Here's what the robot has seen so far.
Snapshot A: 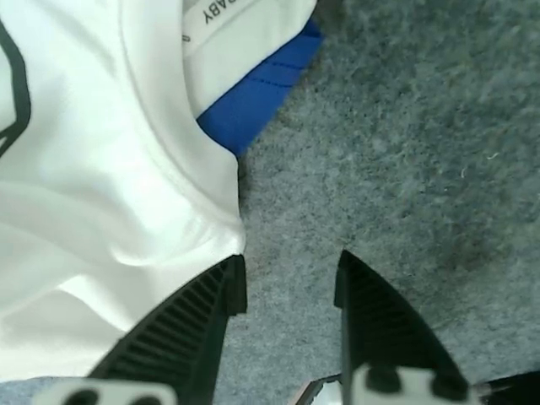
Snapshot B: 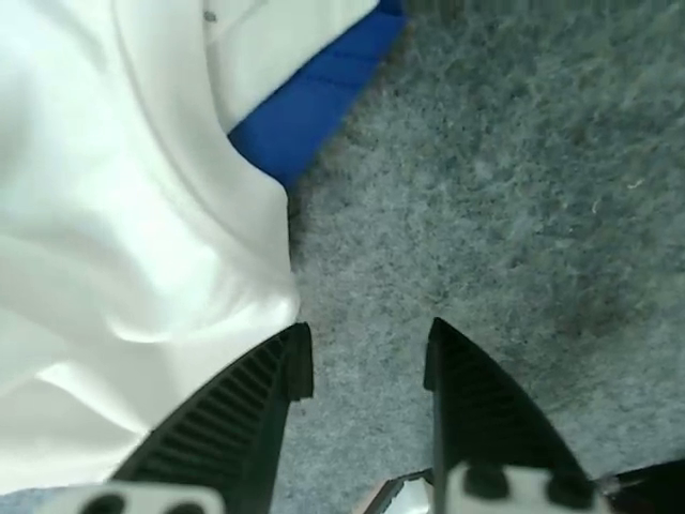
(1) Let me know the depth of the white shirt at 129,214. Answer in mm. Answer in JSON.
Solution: {"answer_mm": 110}
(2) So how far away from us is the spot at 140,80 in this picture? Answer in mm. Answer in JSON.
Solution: {"answer_mm": 100}
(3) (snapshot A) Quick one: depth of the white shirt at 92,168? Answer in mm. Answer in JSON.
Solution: {"answer_mm": 124}
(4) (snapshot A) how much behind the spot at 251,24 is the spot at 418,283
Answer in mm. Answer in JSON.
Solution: {"answer_mm": 90}
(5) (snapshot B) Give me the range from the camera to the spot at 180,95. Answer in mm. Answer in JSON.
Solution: {"answer_mm": 105}
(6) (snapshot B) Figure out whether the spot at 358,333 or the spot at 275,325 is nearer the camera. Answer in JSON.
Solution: {"answer": "spot at 275,325"}
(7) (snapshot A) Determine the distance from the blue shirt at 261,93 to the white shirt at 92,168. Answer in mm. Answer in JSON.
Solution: {"answer_mm": 61}
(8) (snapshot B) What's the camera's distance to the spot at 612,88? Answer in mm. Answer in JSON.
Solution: {"answer_mm": 139}
